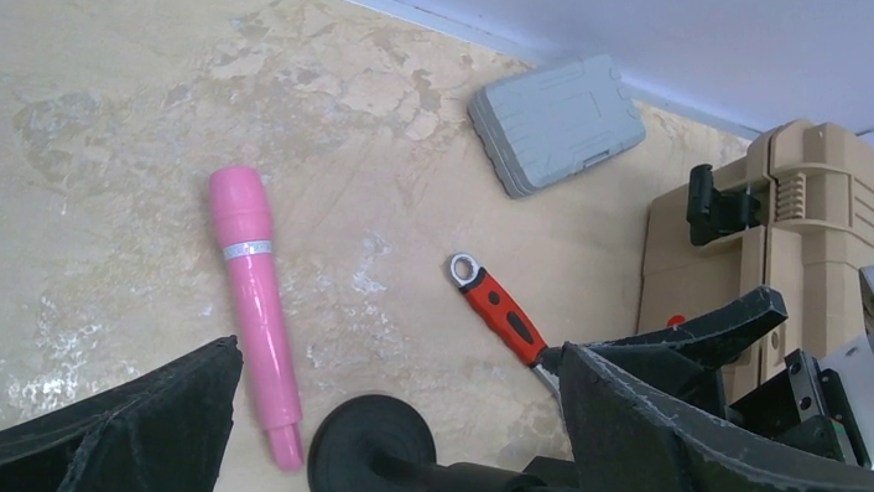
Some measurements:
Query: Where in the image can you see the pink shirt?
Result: no pink shirt visible
